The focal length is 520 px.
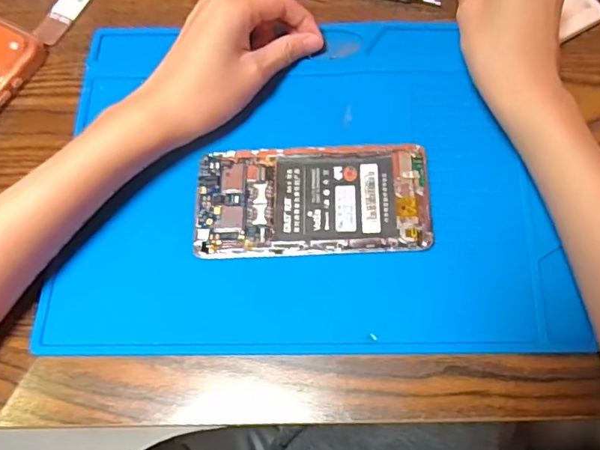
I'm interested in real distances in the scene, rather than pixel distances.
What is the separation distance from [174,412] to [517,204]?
0.232 meters

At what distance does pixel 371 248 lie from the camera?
305 millimetres

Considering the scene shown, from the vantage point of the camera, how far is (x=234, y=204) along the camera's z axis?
32.3 cm

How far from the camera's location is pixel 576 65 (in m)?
0.340

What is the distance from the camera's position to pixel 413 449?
0.383 metres

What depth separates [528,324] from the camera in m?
0.283

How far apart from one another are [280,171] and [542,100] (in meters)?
0.159

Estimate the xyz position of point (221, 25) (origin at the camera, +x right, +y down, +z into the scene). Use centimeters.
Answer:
(-4.5, -11.7, 31.5)

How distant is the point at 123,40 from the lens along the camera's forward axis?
1.292ft

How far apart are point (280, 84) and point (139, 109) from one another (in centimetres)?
9.4

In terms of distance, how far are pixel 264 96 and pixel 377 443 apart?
27.0 cm

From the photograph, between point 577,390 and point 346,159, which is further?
point 346,159

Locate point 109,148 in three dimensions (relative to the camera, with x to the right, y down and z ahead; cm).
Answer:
(-10.5, -4.3, 30.6)

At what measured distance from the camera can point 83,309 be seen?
320 mm

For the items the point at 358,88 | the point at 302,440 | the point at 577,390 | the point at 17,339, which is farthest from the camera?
the point at 302,440

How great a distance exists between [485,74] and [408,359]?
0.174 m

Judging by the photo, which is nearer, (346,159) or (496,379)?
(496,379)

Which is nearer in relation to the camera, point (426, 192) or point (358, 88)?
point (426, 192)

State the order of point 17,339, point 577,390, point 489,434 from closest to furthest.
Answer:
point 577,390 → point 17,339 → point 489,434

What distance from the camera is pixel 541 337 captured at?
27.8 centimetres

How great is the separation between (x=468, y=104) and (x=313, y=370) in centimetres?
19.4

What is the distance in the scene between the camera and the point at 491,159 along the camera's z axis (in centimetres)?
31.9

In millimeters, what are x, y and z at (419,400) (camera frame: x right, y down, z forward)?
(66, 96, 276)
